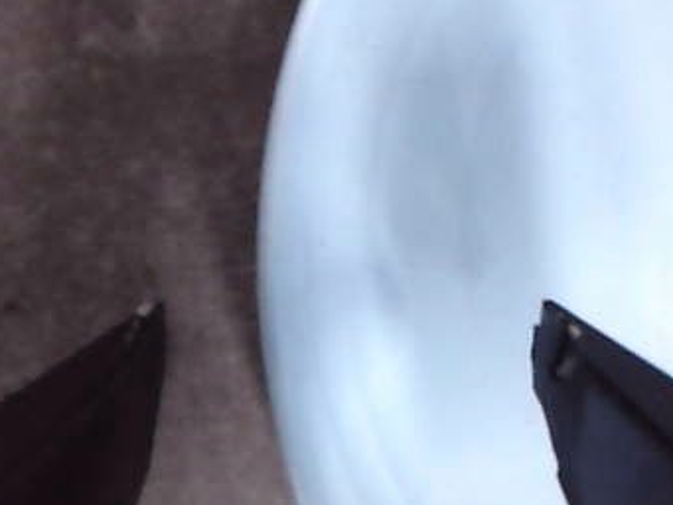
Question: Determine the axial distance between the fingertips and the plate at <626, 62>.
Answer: approx. 4.4 centimetres

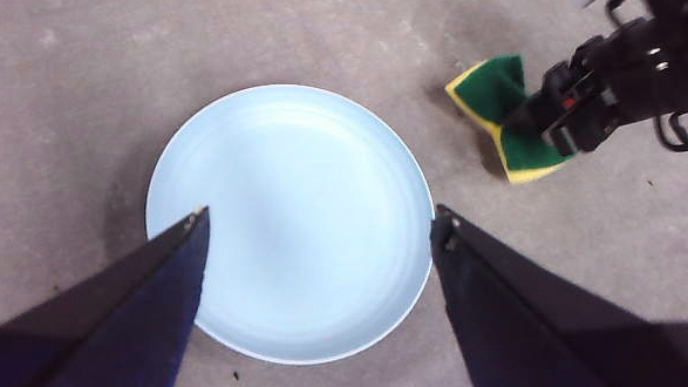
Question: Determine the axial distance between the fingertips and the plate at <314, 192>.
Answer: approx. 23.9 centimetres

